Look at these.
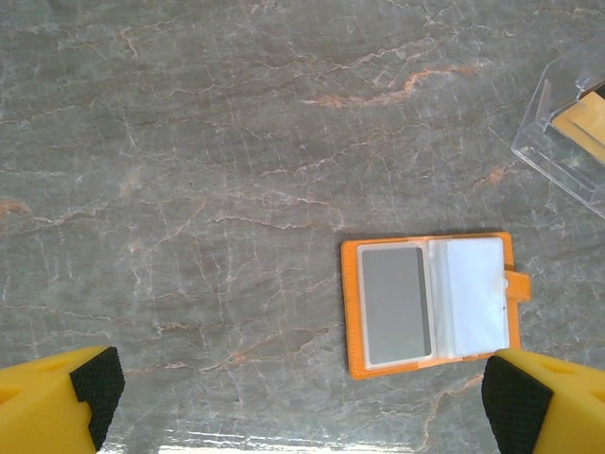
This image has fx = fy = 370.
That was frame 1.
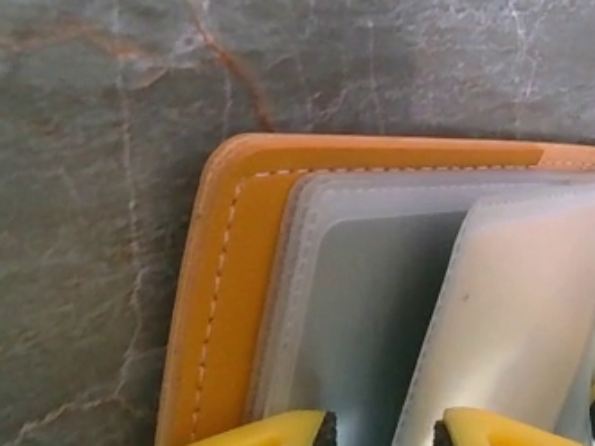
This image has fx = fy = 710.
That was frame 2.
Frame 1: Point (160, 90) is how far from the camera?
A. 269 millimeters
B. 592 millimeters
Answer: A
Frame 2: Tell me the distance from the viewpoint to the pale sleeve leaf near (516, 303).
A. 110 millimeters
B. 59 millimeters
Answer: A
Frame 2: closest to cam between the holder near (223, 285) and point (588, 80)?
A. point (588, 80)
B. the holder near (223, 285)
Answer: B
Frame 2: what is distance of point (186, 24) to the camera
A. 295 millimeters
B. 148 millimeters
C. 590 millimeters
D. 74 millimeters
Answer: D
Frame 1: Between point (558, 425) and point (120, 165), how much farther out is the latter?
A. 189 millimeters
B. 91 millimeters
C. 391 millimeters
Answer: A
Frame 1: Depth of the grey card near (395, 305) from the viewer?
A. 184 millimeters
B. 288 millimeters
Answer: B
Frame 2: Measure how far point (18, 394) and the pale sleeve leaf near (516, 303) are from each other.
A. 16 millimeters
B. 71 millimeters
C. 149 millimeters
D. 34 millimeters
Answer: B
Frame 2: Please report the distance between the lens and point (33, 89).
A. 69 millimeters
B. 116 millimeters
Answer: A
